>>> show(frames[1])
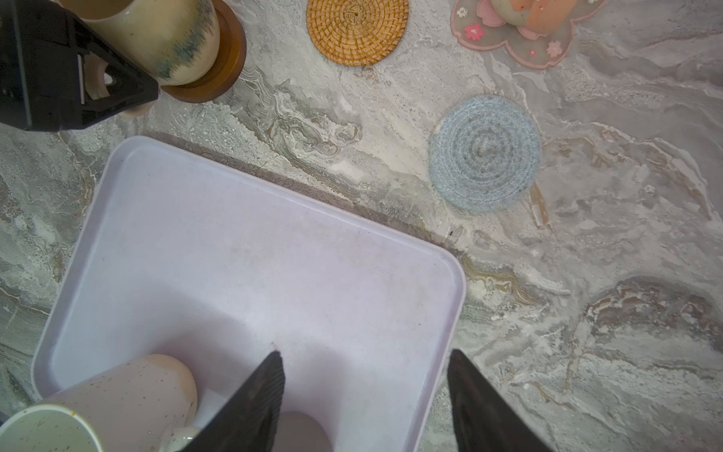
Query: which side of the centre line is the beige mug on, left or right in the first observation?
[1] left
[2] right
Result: [1]
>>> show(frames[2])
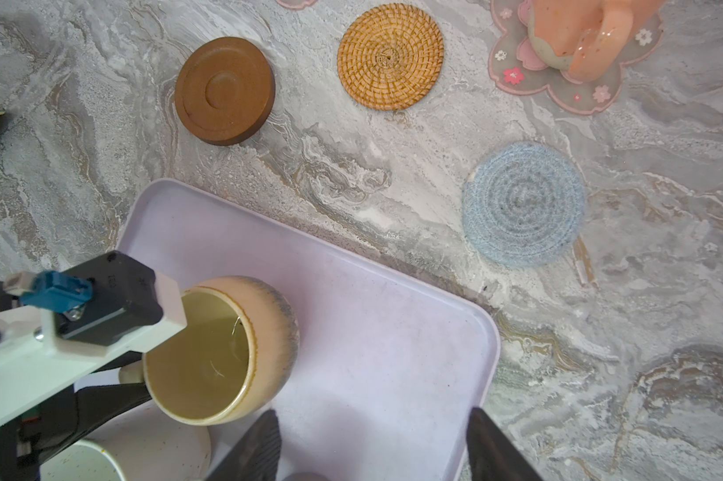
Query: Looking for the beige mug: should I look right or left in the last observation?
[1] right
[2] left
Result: [1]
